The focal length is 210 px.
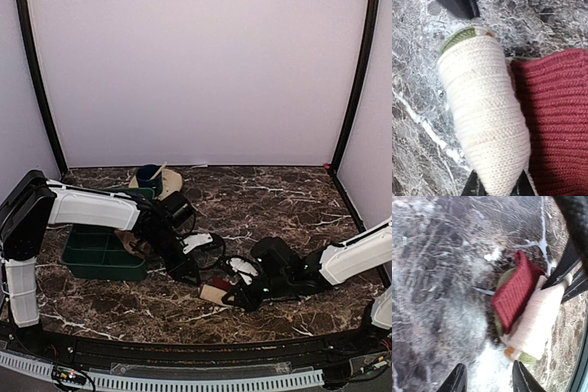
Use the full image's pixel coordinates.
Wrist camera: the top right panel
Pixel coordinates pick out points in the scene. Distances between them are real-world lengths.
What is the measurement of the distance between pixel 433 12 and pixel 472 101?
0.100 m

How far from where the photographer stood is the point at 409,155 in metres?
0.138

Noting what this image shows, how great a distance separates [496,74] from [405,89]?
94 millimetres

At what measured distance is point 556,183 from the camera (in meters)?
0.080

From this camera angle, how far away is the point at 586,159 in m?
0.071

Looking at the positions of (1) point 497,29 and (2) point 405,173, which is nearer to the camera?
(1) point 497,29

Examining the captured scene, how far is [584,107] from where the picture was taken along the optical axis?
0.070m

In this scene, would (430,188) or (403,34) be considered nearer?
(430,188)

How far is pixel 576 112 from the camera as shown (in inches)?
2.84

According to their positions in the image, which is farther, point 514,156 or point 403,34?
point 403,34

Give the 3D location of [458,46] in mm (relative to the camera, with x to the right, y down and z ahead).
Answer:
(-12, -20, 77)

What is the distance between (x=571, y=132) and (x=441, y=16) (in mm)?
116

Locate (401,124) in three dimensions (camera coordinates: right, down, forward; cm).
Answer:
(-6.6, 2.0, 14.3)

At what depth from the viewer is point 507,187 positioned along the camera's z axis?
0.215ft

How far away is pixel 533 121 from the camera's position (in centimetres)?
8.5

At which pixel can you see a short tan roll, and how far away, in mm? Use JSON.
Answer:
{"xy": [483, 116], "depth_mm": 71}

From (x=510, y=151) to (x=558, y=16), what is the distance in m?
0.079

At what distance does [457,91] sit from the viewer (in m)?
0.077
